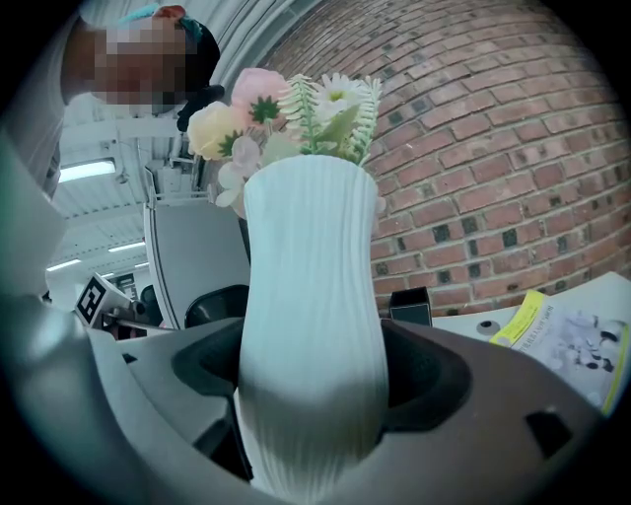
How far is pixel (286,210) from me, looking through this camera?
approx. 5.9 centimetres
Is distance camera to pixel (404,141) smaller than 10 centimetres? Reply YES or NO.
NO
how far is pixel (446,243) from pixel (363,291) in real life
approx. 40.8 centimetres
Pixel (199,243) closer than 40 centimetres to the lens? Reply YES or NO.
NO
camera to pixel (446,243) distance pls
approx. 31.5 centimetres
